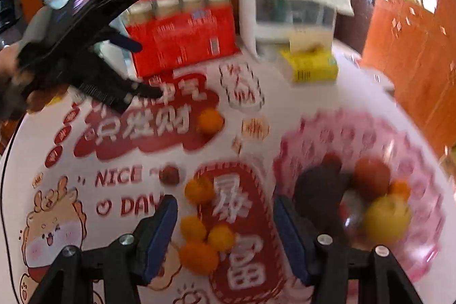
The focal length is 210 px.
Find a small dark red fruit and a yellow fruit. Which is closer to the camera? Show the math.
Small dark red fruit: at (169, 175), depth ≈ 28.0 cm
Yellow fruit: at (386, 218), depth ≈ 17.9 cm
Compare the depths: 17.9 < 28.0
Answer: yellow fruit
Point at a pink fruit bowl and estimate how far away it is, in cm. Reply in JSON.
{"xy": [322, 128], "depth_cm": 28.5}
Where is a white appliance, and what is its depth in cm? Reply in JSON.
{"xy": [288, 9], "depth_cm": 42.4}
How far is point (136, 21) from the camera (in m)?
0.394
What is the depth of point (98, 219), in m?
0.258
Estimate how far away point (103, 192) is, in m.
0.290
